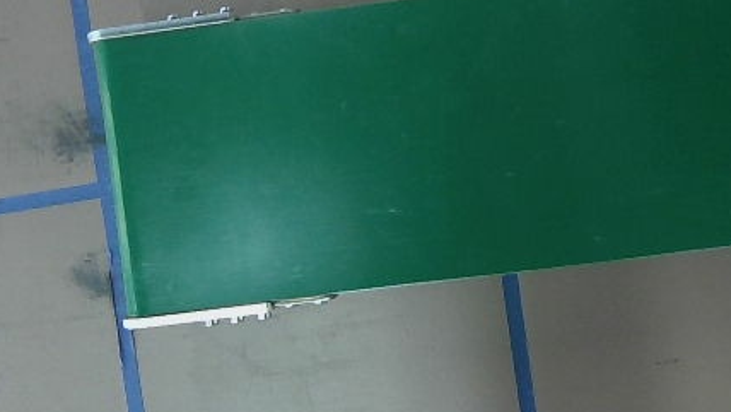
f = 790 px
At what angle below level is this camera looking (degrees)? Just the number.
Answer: 85
